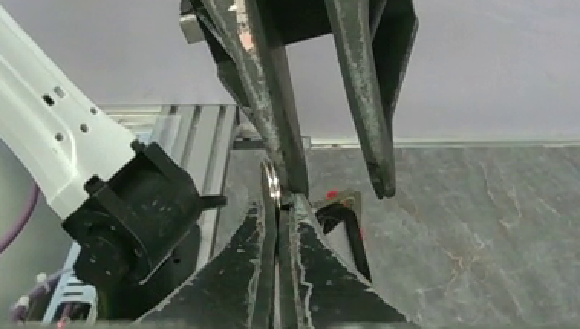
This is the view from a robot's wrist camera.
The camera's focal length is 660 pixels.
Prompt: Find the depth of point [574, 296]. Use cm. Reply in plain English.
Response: About 54.9 centimetres.

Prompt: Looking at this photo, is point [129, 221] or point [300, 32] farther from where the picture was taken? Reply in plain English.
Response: Point [129, 221], I'd say.

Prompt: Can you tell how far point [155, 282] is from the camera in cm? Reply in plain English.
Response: It's 49.3 centimetres away.

